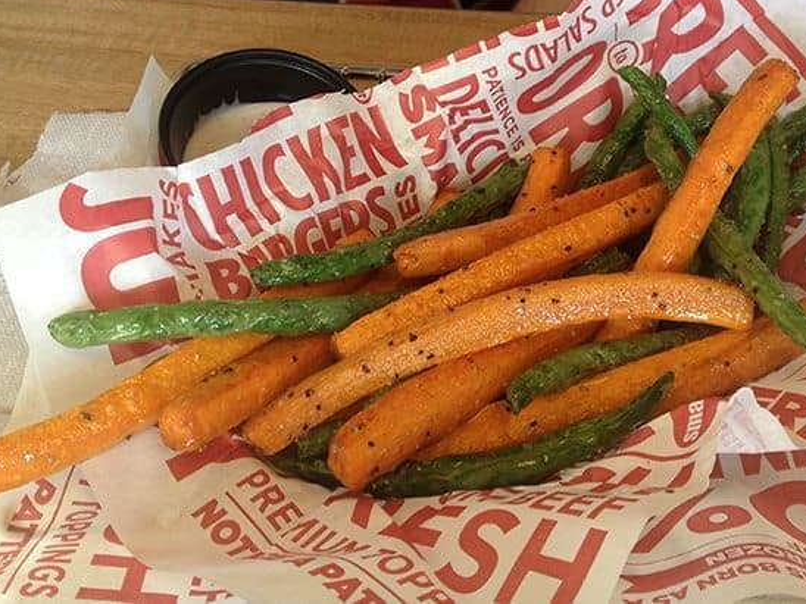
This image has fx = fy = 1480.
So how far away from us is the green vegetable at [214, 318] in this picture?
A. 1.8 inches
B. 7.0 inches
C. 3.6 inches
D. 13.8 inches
D.

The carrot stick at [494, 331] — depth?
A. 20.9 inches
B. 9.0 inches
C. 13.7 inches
C.

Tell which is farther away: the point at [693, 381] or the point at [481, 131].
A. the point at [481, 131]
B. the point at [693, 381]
A.

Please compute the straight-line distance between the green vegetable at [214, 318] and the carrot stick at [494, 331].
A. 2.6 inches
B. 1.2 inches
A.

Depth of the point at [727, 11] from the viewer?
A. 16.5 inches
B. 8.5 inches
A.

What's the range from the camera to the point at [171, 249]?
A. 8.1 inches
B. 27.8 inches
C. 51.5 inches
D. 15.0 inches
D.

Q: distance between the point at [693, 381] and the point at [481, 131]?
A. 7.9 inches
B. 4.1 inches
B.

